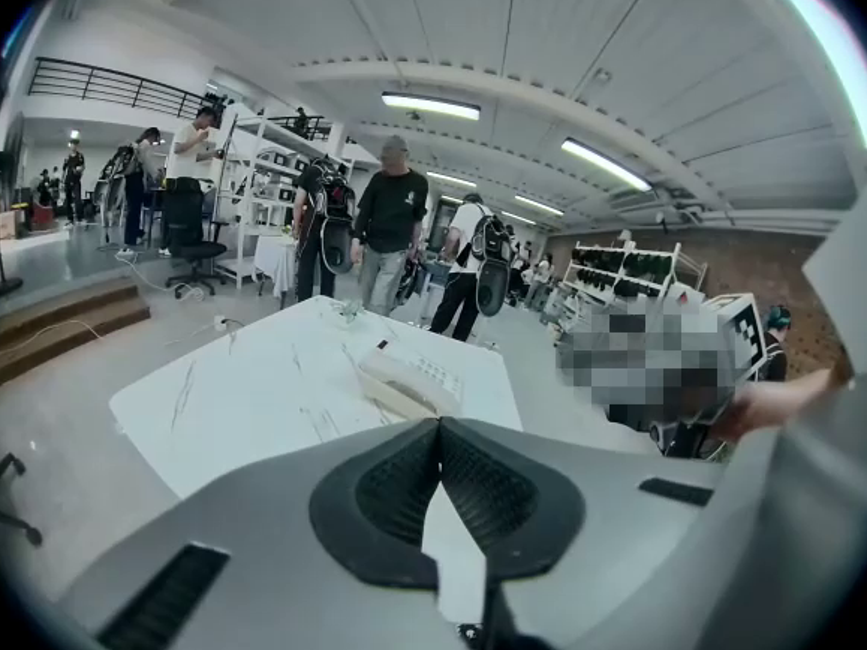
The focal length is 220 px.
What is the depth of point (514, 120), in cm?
237.5
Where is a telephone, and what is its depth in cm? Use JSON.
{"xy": [397, 376], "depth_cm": 39.0}
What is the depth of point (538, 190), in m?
4.423
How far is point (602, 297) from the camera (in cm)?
325.3
